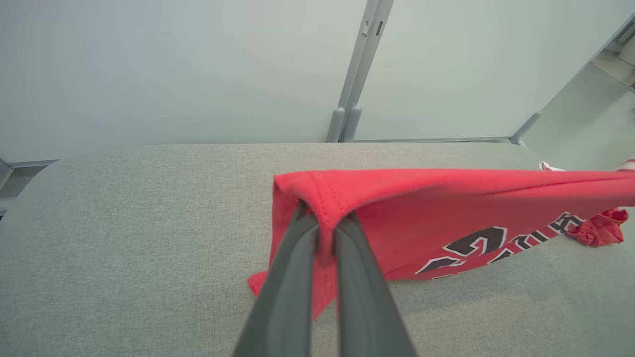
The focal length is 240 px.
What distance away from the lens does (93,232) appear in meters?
0.283

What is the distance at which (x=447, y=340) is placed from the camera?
27.4 centimetres

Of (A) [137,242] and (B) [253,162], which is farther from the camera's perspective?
(B) [253,162]

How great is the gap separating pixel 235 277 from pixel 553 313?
1.418 feet

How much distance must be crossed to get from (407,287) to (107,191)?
416mm

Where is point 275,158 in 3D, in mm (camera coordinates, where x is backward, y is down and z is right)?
(-402, -21, -71)

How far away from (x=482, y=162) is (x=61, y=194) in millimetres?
734

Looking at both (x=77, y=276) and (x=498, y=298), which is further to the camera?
(x=498, y=298)

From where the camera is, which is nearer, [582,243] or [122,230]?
[122,230]

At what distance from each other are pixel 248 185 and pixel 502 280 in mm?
391

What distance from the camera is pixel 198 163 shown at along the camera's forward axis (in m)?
0.370

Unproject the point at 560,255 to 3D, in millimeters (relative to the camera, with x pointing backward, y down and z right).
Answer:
(-385, 142, 404)

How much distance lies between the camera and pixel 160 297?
0.252 metres

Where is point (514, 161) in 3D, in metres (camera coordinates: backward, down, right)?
(-0.551, -0.021, 0.455)

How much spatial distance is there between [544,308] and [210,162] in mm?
526

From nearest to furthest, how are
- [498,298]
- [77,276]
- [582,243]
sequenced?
[77,276]
[498,298]
[582,243]

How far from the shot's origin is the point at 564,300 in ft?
1.092

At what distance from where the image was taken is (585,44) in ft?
2.109

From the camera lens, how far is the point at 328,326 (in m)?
0.259

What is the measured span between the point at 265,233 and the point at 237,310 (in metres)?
0.093

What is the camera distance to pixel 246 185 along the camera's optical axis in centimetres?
35.7

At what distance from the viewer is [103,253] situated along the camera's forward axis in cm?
27.0

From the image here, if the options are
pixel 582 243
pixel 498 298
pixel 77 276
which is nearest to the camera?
pixel 77 276
